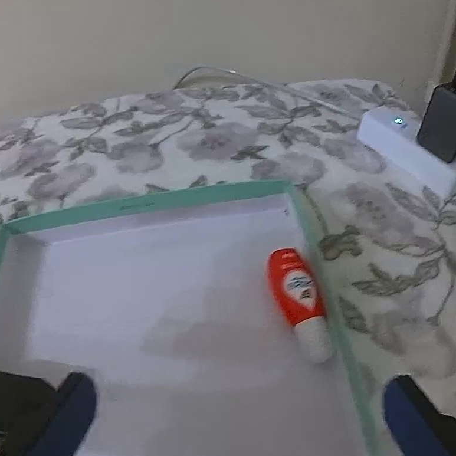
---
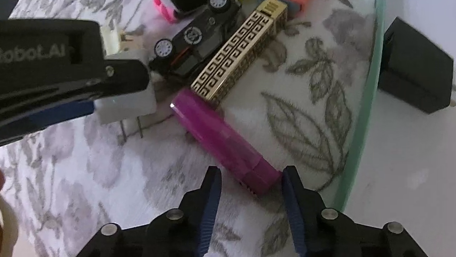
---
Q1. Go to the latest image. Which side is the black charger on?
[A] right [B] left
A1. A

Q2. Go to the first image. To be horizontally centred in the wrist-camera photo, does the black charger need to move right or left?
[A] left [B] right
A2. A

